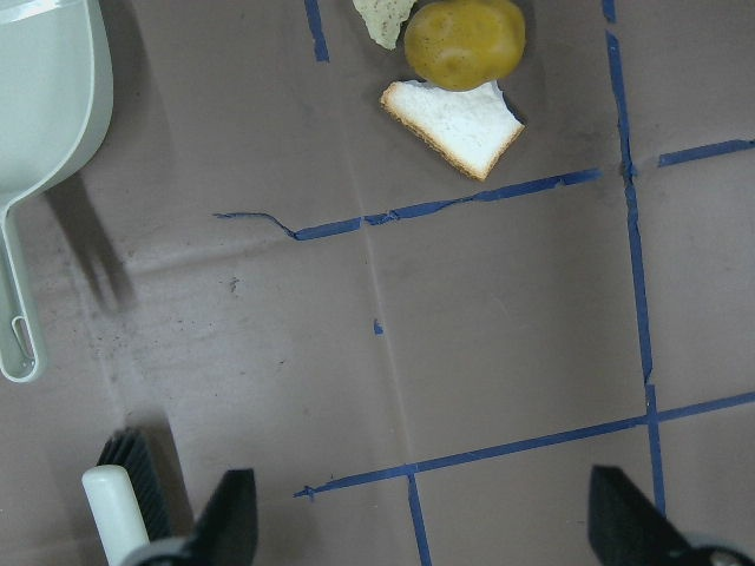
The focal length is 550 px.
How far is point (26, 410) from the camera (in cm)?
49.8
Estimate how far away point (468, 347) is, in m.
0.502
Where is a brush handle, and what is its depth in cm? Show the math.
Location: (122, 530)
Endpoints: (94, 520), (138, 506)
Span in pixels = sqrt((138 - 94)**2 + (520 - 506)**2) = 46 px
Actual span ~ 3.7 cm
Depth = focal length * actual span / span in pixels = 550 * 3.7 / 46 = 44.2 cm
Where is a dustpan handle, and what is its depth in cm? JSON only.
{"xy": [21, 347], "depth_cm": 40.9}
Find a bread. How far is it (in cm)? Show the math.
Location: (470, 126)
Endpoints: (423, 83), (505, 149)
Span in pixels = sqrt((505 - 423)**2 + (149 - 83)**2) = 105 px
Actual span ~ 8.7 cm
Depth = focal length * actual span / span in pixels = 550 * 8.7 / 105 = 45.6 cm
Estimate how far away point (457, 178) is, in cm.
47.2
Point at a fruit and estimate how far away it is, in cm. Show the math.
Location: (463, 44)
Endpoints: (405, 45), (524, 45)
Span in pixels = 524 - 405 = 119 px
Actual span ~ 8.9 cm
Depth = focal length * actual span / span in pixels = 550 * 8.9 / 119 = 41.1 cm
